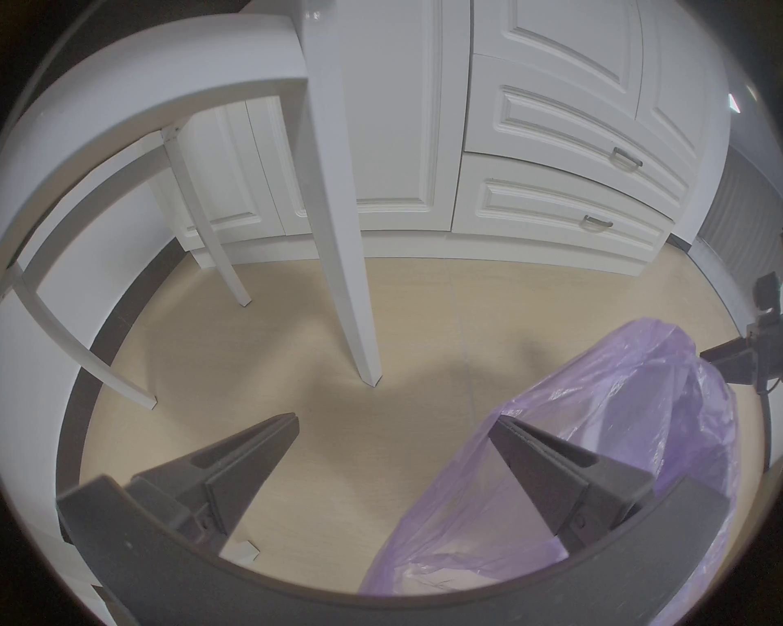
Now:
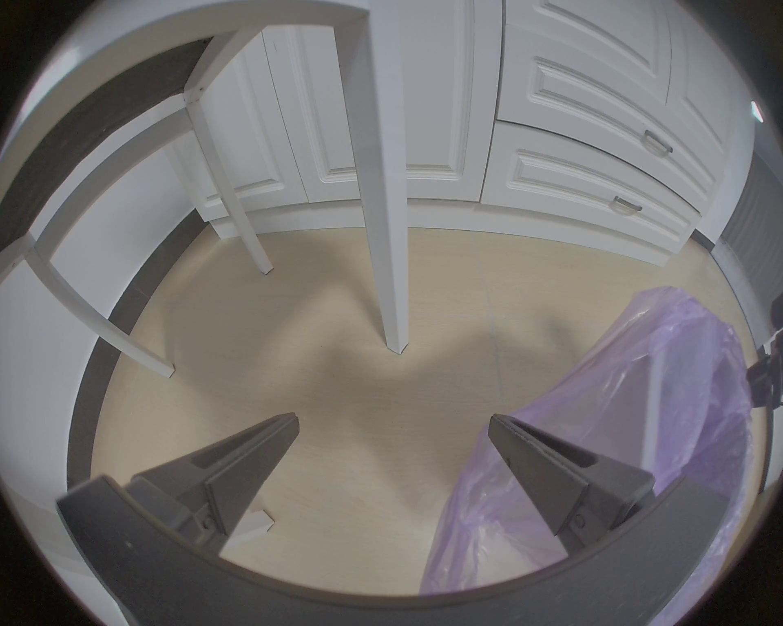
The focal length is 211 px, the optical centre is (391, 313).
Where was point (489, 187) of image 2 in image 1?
[459, 216]
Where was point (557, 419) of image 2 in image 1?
hidden
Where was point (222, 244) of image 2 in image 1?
[202, 274]
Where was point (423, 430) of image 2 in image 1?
[399, 461]
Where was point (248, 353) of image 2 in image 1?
[228, 387]
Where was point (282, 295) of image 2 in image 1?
[260, 329]
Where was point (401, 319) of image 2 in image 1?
[371, 356]
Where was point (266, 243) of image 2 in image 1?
[243, 275]
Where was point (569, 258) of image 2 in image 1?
[541, 279]
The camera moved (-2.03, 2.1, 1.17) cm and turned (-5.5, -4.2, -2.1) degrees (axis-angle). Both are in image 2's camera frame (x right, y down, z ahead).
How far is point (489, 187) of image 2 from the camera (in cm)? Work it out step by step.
Match in image 1: (459, 216)
Lens distortion: too large to triangulate
Depth by eye ≈ 38.6 cm
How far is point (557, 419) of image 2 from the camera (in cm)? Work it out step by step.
Match in image 1: hidden, so can't triangulate
Depth by eye ≈ 23.6 cm
